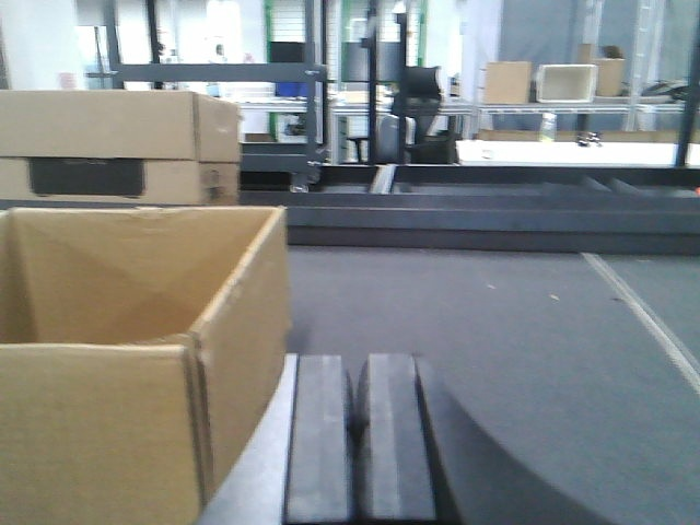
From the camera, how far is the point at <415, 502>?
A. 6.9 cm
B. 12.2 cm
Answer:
A.
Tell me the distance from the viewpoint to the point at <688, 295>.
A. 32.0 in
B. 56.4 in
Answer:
A.
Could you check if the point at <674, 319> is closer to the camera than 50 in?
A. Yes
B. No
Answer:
A.
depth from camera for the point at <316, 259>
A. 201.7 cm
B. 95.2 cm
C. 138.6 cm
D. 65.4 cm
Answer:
B.
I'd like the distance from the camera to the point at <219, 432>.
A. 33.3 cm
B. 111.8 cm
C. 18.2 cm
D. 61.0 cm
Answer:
A.
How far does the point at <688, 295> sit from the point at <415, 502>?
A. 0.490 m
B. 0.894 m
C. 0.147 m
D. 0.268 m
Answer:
B.
